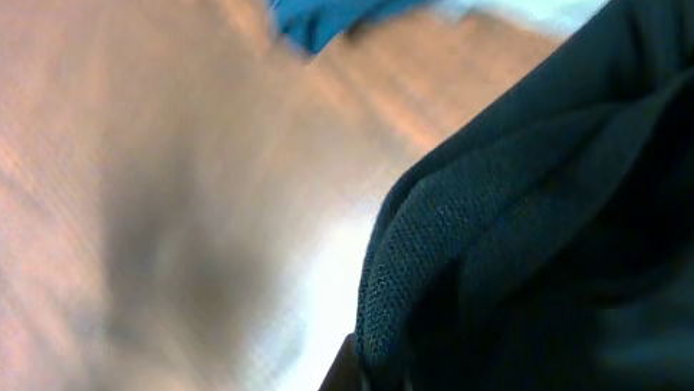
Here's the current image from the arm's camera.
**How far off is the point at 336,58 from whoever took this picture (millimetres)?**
roughly 236 mm

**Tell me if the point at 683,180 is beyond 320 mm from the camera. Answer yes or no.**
no

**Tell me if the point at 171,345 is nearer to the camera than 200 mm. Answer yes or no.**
no

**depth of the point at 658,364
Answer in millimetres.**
roughly 179 mm

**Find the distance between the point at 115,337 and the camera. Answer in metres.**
roughly 0.302 m

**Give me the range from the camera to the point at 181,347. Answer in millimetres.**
roughly 279 mm

